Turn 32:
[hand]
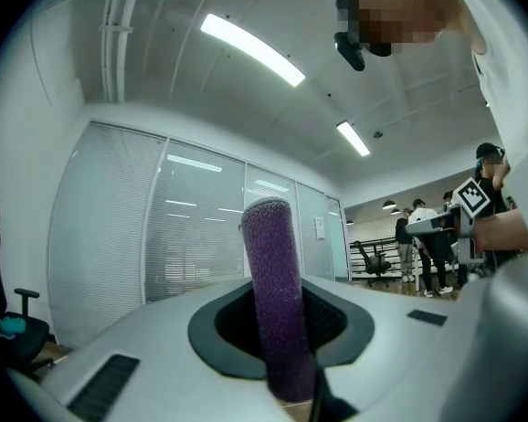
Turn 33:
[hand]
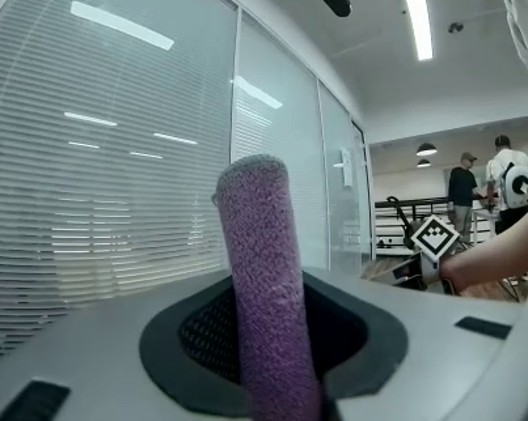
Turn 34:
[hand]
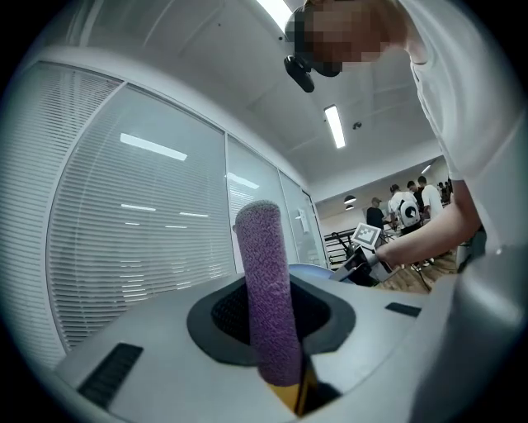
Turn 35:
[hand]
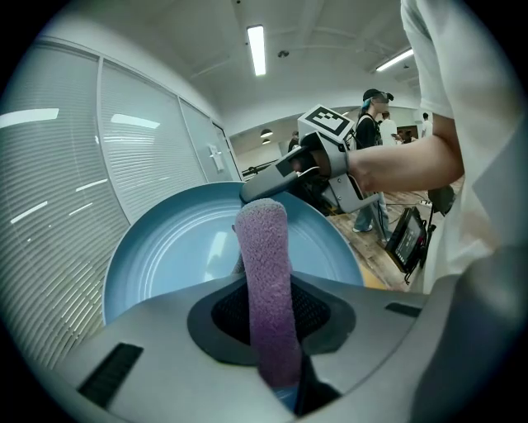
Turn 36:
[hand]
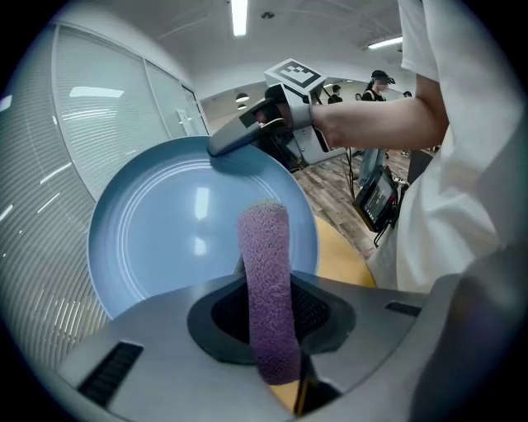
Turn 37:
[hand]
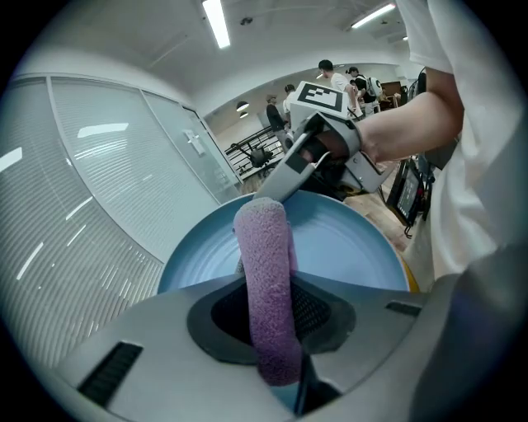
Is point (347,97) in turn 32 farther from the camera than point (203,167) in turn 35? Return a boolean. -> True
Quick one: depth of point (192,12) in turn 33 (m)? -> 0.68 metres.
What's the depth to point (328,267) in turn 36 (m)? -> 0.29 metres.
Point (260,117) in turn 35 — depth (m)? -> 2.92 metres.
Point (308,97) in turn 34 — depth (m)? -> 1.92 metres.
